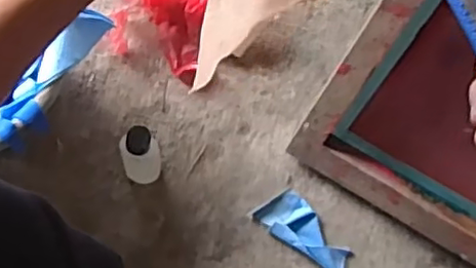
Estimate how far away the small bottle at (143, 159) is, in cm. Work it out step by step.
Opposite edges: (133, 125), (148, 185)
Actual size: about 6.3 cm
Size in pixels = sqrt((148 - 133)^2 + (185 - 125)^2) = 62 px
Focal length: about 650 px
Distance from the camera = focal length * actual size / size in pixels = 650 * 6.3 / 62 = 66.0 cm
